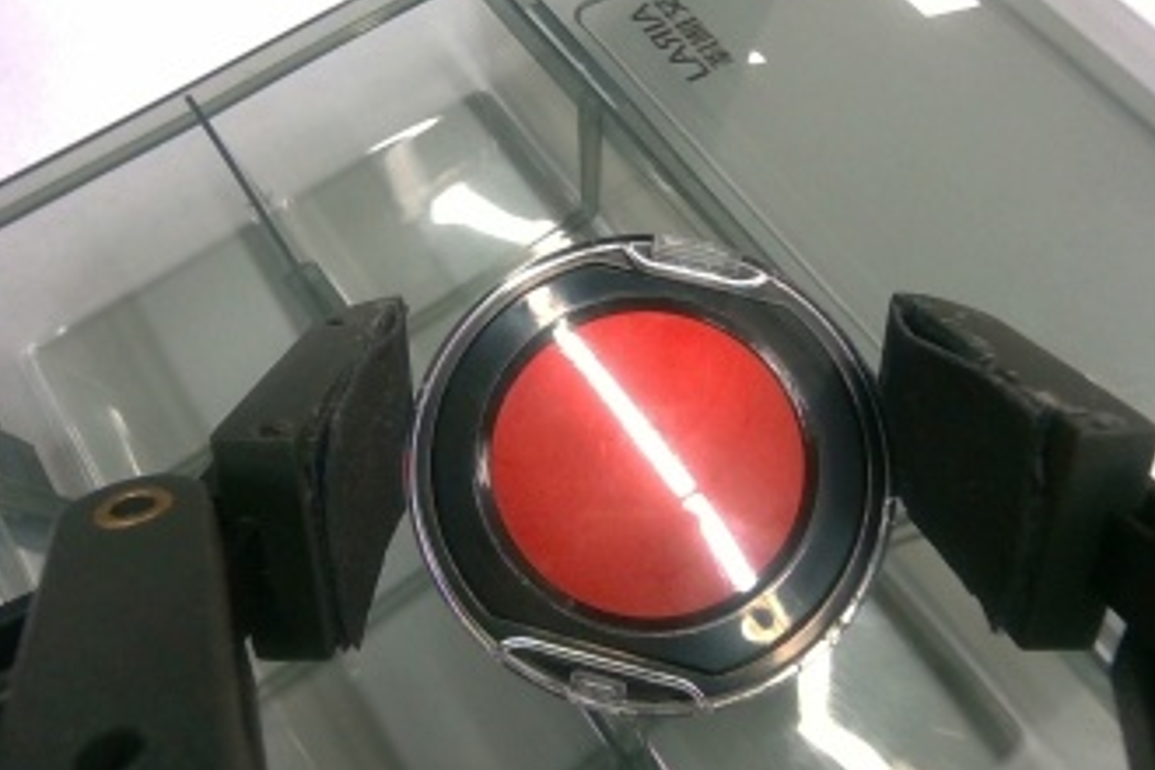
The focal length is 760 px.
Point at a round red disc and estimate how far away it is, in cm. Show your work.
Location: (645, 446)
Endpoints: (491, 465), (803, 465)
Size in the image = 803 - 491 = 312 px
True size ≈ 3.5 cm
Depth = focal length × true size / size in the image = 760 × 3.5 / 312 = 8.5 cm
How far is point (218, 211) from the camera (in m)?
0.185
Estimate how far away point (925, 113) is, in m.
0.195
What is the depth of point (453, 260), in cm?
18.1
